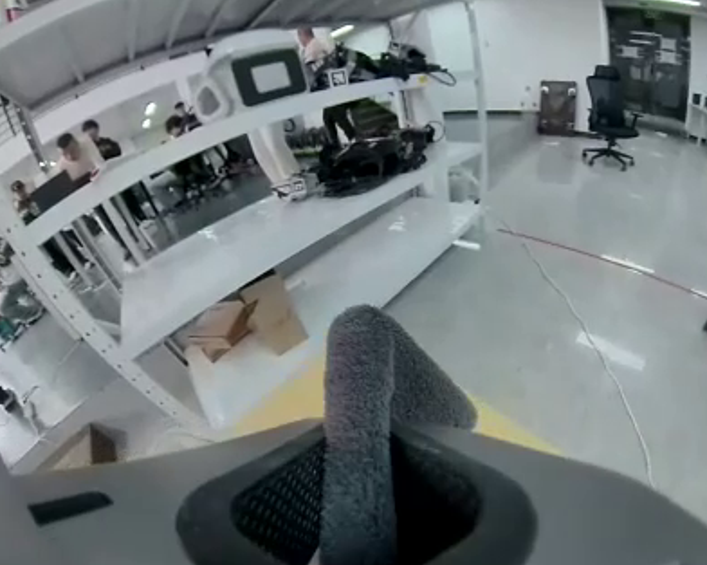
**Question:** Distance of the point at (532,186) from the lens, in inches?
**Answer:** roughly 86.1 inches

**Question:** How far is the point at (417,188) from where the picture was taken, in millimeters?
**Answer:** roughly 2068 millimeters

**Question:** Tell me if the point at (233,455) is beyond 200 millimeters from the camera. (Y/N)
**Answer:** N

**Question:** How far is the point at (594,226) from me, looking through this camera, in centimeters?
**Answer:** roughly 153.9 centimeters

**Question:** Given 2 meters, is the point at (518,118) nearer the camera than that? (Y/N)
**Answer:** N

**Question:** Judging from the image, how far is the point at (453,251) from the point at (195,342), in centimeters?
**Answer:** roughly 153.2 centimeters

